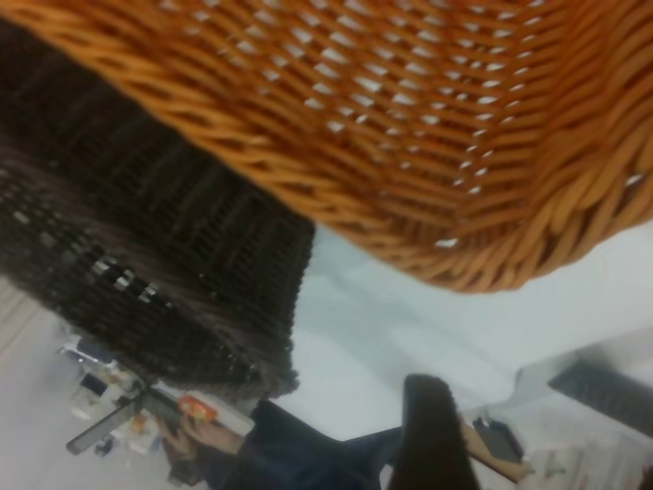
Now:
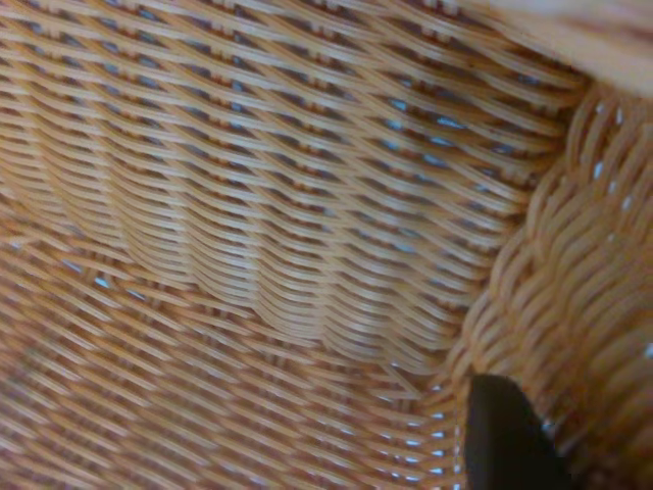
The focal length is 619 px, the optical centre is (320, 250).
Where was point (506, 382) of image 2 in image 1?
on the gripper
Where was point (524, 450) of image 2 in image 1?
on the gripper
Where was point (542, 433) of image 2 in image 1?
on the gripper
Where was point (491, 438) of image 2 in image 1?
on the gripper
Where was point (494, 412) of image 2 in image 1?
on the gripper
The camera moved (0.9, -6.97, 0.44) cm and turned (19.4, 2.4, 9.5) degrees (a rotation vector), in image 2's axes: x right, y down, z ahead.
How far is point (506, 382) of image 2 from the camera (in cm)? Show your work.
Match in image 1: it moves with the camera, so can't triangulate
Depth by eye ≈ 11.8 cm
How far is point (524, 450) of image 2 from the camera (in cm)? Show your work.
Match in image 1: it moves with the camera, so can't triangulate
Depth by eye ≈ 9.4 cm
